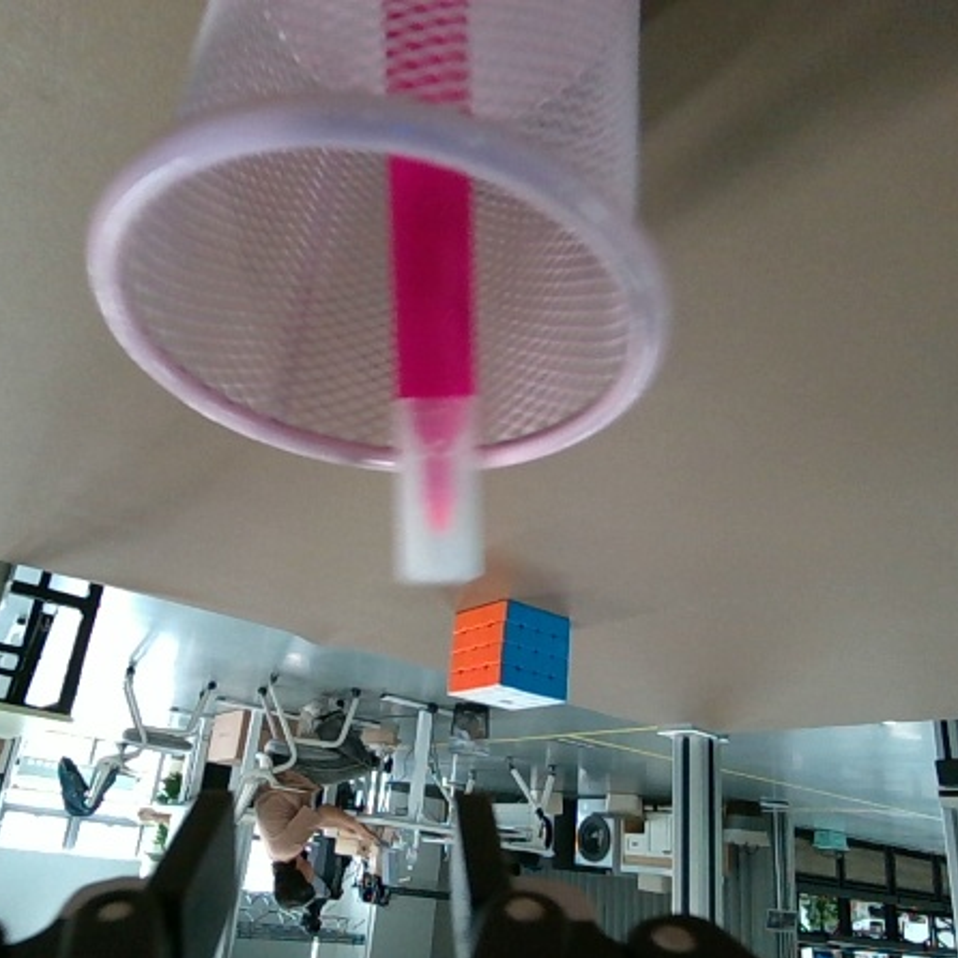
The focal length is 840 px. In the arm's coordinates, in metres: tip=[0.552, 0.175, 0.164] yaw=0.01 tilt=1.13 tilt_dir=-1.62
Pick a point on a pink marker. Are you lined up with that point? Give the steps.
Pink marker: at (447, 413)
Spot straight below the gripper: (428, 180)
Offset right in the picture ~ 0.011 m
Offset up in the picture ~ 0.048 m (measured in the arm's xy plane; from this camera angle, the point appears below the landing spot)
Picture right, in the arm's axes = (cos(yaw), sin(yaw)) = (cos(0.01), sin(0.01)) = (1.000, 0.010)
Picture up, in the arm's axes = (-sin(yaw), cos(yaw)) = (-0.010, 1.000)
Move = offset right * picture right + offset up * picture up = 0.011 * (1.000, 0.010) + 0.048 * (-0.010, 1.000) = (0.011, 0.048) m
New position = tip + move = (0.552, 0.175) + (0.011, 0.048) = (0.563, 0.223) m
Distance to move = sqrt(0.011**2 + 0.048**2) = 0.049 m
Lined up (within 0.02 m)? 0.049 >= 0.02, so no
